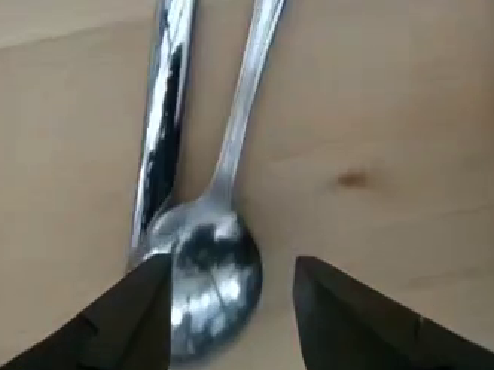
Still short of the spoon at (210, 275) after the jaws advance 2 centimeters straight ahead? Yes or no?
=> yes
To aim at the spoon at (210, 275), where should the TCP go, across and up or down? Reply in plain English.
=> For the TCP to aim directly at the spoon at (210, 275), the required in-plane correction is 0.5 centimeters left and 1.8 centimeters down.
